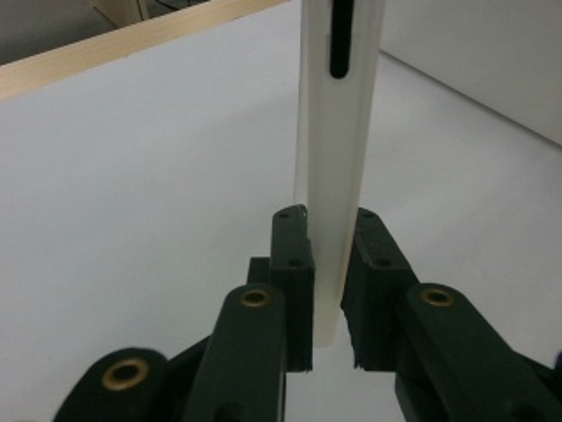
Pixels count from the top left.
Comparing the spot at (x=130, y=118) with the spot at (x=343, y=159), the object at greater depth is the spot at (x=130, y=118).
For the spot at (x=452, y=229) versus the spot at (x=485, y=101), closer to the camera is the spot at (x=452, y=229).
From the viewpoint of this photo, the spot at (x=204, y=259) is 219mm away.
